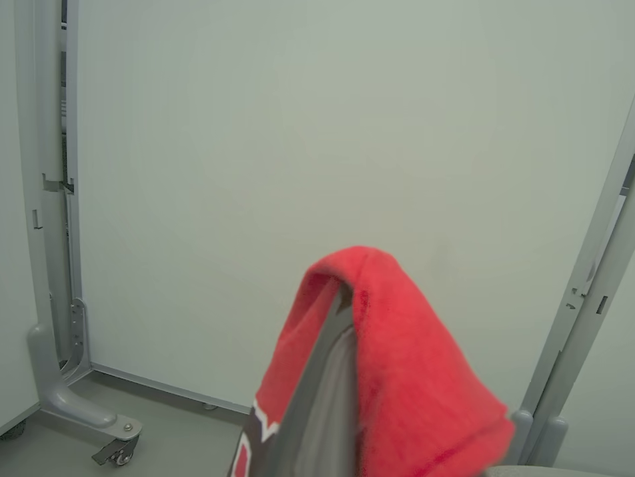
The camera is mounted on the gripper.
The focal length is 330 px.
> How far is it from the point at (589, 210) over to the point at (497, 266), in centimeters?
Just about 17.5 cm.
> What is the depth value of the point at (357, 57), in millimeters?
518 mm.
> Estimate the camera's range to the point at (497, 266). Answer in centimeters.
Approximately 54.4 cm.
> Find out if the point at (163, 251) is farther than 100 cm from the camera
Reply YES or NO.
NO
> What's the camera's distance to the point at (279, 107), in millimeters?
The point at (279, 107) sits about 571 mm away.
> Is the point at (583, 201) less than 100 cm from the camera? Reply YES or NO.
YES
